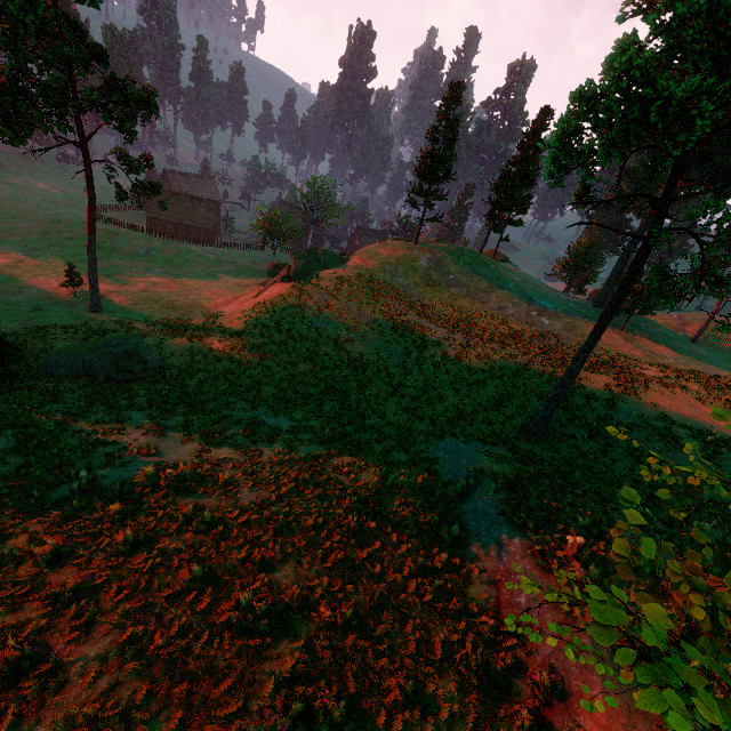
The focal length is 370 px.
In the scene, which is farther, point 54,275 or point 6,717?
point 54,275

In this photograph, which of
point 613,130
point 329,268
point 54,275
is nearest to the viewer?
point 613,130

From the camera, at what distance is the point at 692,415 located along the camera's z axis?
22.1 m

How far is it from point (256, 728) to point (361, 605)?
9.86ft

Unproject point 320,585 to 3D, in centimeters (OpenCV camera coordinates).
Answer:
(-101, 491, 816)

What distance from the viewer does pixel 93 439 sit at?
1499 centimetres

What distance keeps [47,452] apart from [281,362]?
14.9 meters

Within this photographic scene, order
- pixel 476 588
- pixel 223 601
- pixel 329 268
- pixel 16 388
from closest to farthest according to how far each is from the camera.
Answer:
1. pixel 223 601
2. pixel 476 588
3. pixel 16 388
4. pixel 329 268

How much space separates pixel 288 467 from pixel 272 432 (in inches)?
149

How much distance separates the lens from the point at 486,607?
29.0ft

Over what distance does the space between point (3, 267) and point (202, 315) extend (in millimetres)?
27331

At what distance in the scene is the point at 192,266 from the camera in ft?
191

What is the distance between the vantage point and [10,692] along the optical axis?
5836mm

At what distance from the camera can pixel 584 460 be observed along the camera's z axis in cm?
1719

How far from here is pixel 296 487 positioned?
12070 millimetres

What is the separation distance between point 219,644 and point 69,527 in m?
5.71

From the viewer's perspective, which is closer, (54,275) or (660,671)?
(660,671)

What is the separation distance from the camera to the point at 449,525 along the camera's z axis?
11594mm

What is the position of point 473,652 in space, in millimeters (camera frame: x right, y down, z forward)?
(2183, 5809, 7391)

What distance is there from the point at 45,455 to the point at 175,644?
34.7 ft

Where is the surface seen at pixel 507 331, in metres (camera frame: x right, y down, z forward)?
(13.52, -3.20, 34.75)

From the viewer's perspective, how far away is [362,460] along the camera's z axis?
1559 centimetres
